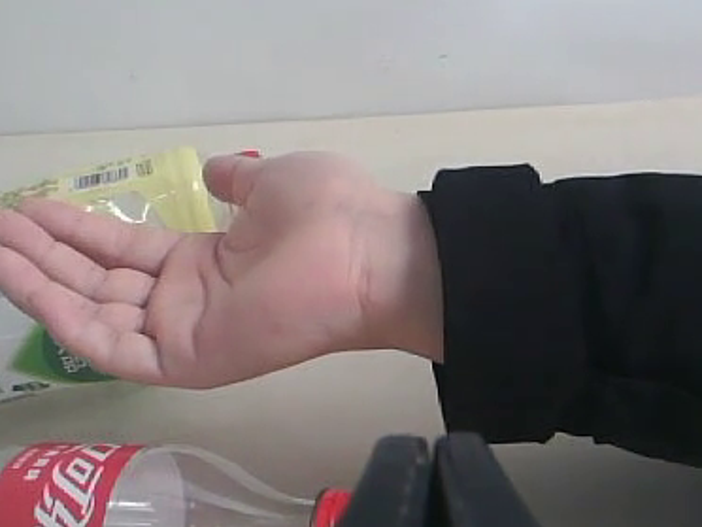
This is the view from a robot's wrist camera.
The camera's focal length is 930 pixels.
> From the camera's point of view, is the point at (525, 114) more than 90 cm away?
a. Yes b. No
b. No
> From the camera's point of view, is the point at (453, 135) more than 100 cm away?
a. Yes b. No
b. No
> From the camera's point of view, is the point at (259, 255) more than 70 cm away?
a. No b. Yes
a. No
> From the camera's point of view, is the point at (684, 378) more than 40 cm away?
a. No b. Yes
a. No
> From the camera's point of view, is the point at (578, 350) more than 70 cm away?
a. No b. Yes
a. No
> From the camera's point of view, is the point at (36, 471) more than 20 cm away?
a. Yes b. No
a. Yes
